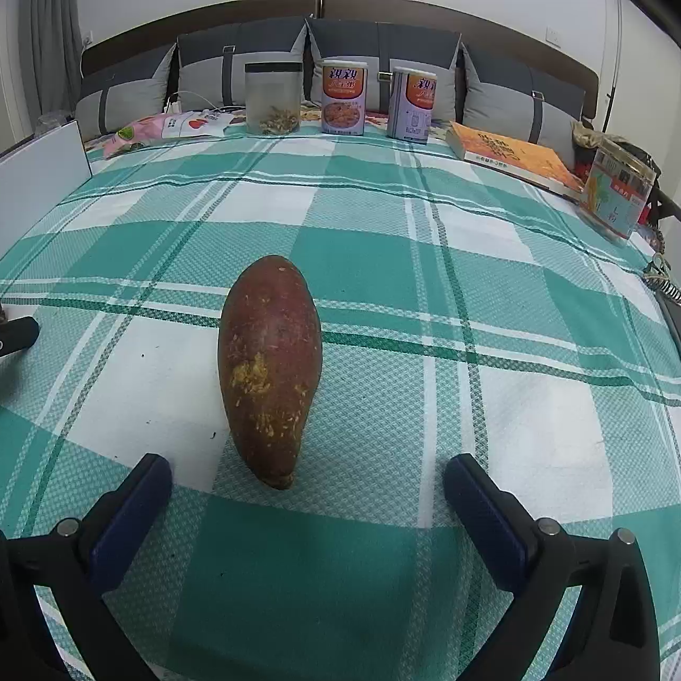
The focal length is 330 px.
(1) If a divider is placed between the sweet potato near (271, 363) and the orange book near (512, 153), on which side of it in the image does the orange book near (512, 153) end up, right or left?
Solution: Right.
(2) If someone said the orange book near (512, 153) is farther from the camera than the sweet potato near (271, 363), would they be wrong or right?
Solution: Right.
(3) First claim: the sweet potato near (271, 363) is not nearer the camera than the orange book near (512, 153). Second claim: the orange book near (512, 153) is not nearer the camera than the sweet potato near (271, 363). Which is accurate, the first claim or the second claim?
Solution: The second claim.
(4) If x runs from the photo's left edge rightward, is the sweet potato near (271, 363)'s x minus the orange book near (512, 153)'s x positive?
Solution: No.
